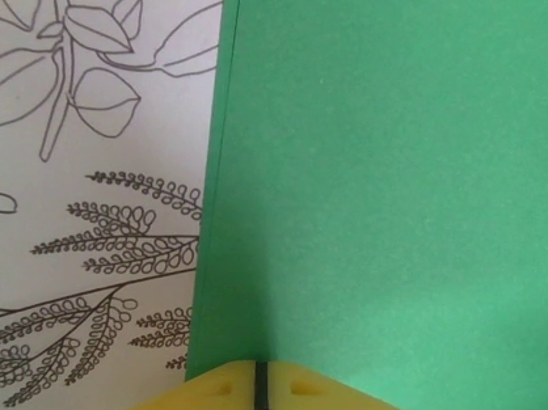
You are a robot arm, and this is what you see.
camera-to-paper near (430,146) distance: 9.4 centimeters
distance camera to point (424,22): 8.7 centimeters
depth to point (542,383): 12.6 centimeters
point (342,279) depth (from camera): 9.5 centimeters
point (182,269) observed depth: 8.3 centimeters
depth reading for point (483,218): 10.4 centimeters
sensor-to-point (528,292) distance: 11.5 centimeters
